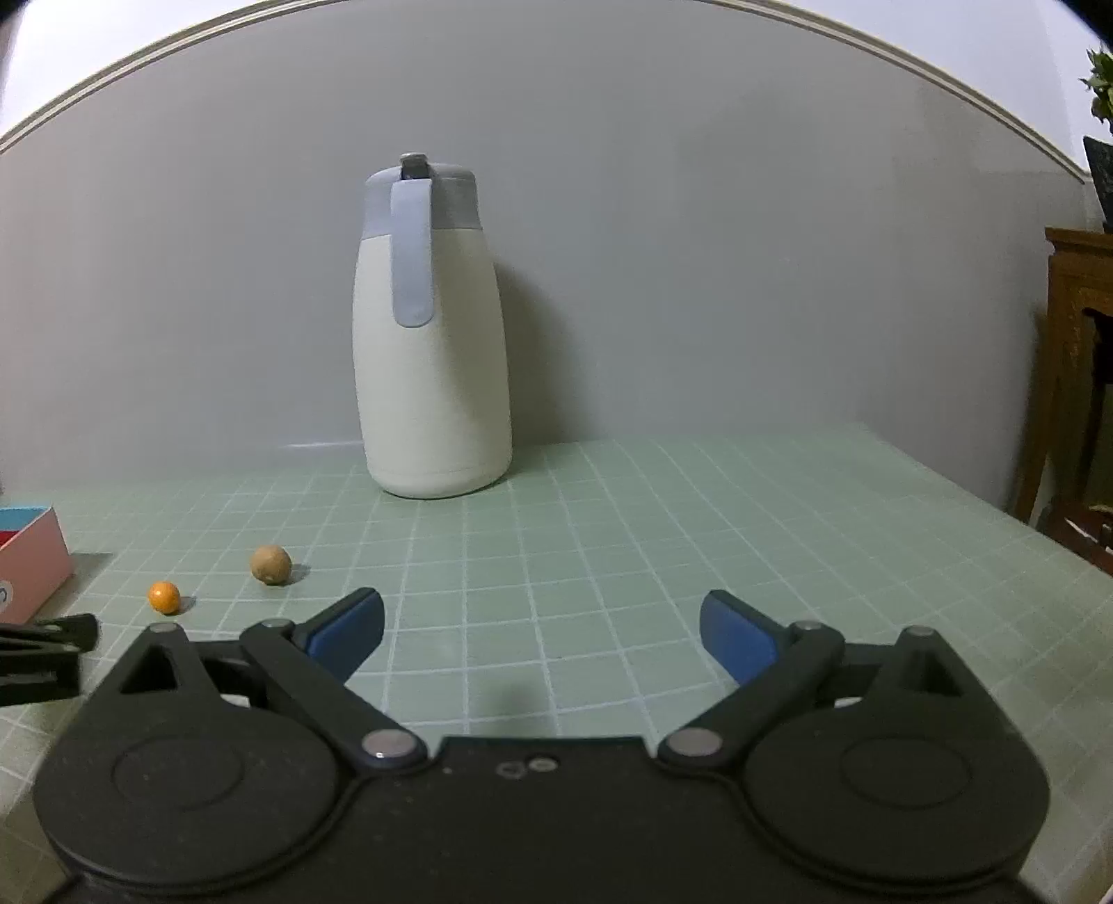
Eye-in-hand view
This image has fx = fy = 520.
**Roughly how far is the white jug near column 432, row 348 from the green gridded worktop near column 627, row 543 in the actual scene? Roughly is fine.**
Around 200 mm.

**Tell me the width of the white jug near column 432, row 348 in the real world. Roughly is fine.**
Around 124 mm.

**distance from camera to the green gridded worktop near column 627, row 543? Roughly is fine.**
Around 343 mm.

